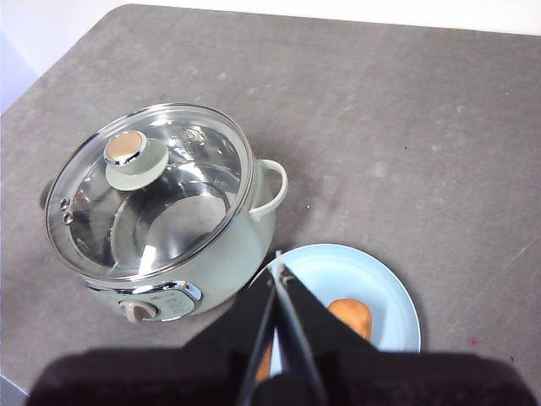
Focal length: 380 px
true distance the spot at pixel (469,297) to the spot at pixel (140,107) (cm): 63
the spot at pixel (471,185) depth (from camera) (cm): 50
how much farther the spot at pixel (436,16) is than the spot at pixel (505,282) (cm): 25
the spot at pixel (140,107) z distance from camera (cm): 72
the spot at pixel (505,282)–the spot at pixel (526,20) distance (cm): 46
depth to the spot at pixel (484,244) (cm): 46
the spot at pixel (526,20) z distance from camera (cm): 62
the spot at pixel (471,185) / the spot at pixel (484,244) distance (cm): 9
